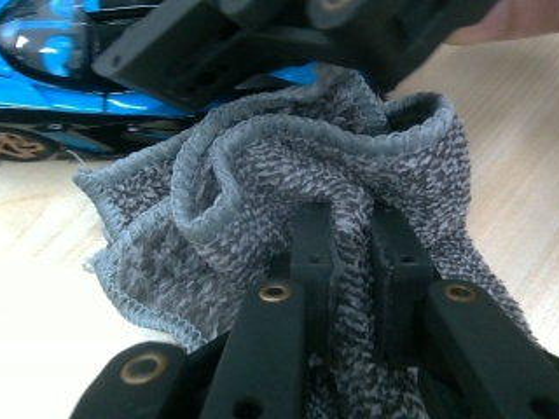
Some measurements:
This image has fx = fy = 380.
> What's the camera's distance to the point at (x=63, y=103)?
around 0.108 metres
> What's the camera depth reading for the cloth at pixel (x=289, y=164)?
around 0.087 metres
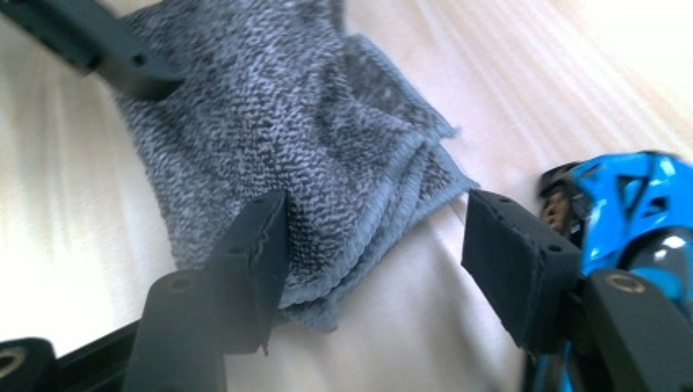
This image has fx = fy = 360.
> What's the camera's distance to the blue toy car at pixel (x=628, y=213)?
around 0.105 metres
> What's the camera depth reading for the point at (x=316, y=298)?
around 0.092 metres
